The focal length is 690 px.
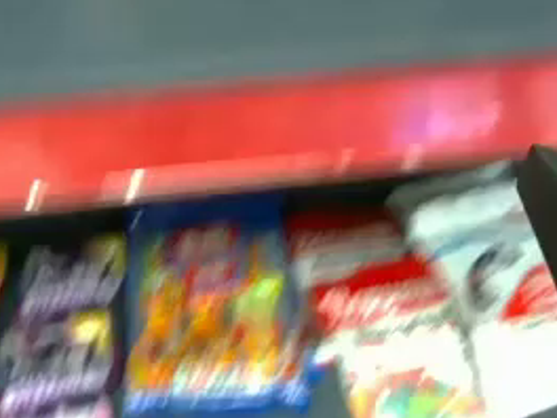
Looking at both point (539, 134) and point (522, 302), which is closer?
point (539, 134)

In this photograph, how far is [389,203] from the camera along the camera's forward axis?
2.487ft

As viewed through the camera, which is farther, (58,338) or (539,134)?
(58,338)

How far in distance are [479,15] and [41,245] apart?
51.9 cm

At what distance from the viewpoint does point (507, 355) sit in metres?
0.64

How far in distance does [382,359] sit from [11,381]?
1.080 ft

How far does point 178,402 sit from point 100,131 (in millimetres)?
371

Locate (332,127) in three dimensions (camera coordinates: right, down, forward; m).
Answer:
(0.021, -0.033, 0.287)

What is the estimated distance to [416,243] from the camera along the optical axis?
0.69 metres

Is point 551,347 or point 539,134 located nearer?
point 539,134

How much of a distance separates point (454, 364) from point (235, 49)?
0.43 m

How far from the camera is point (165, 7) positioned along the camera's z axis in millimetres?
310

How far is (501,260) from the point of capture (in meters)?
0.68

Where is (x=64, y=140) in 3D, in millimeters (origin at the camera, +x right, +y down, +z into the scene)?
(-86, -27, 267)

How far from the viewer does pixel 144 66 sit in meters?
0.28

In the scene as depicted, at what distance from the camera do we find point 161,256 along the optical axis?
67.1 cm

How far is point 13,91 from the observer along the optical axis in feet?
0.87

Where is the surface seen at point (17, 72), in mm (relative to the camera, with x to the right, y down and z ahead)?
(-107, -55, 272)

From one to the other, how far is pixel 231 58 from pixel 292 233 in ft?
1.50

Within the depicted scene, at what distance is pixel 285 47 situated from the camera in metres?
0.29

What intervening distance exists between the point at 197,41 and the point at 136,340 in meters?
0.38
